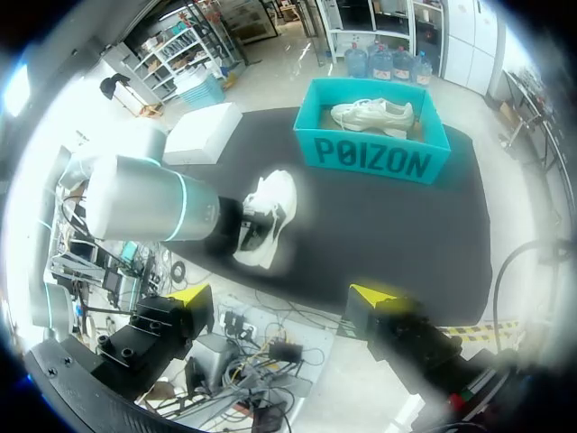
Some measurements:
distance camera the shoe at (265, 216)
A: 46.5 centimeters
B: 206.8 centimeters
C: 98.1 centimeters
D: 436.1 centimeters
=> A: 46.5 centimeters
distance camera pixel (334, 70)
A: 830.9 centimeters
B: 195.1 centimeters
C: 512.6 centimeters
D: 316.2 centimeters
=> B: 195.1 centimeters
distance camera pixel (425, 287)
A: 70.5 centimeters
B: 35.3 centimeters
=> B: 35.3 centimeters
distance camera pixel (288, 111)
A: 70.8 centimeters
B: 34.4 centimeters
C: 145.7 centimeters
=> A: 70.8 centimeters
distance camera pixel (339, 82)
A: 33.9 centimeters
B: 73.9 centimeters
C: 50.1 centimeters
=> C: 50.1 centimeters
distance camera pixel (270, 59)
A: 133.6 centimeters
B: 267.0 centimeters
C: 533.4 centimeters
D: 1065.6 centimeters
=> B: 267.0 centimeters
